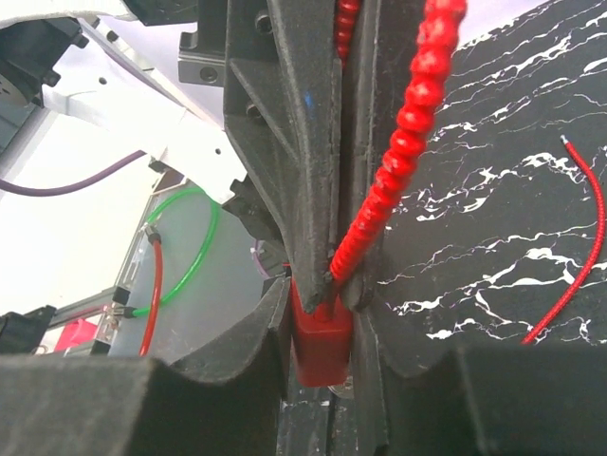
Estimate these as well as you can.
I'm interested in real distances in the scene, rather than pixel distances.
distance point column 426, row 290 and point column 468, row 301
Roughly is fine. Measured point to point, point column 426, row 290 and point column 468, row 301 are 5 cm apart.
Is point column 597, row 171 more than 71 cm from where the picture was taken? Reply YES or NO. NO.
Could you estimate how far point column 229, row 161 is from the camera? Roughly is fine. Measured from the camera, point column 229, row 161 is 44 cm away.
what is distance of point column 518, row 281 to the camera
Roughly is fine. The camera sees point column 518, row 281 at a depth of 35 cm.
